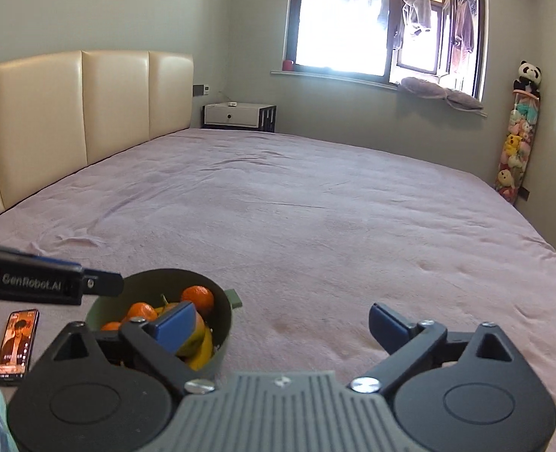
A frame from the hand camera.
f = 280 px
Q: So how far away from us is point (147, 152) in this picture in m?
A: Close to 1.23 m.
Q: Estimate depth: point (216, 258). [m]
A: The depth is 0.55 m.
Q: Point (119, 142) vs point (413, 123), which is nearer the lens?
A: Point (119, 142).
Q: Who's closer to the camera, point (189, 247) or point (389, 75)?
A: Point (189, 247), it seems.
Q: How far off is point (389, 75) from point (147, 152) in m?
A: Best guess: 2.01 m.
Q: Quick one: depth of point (233, 147) in m?
A: Maybe 1.36 m.
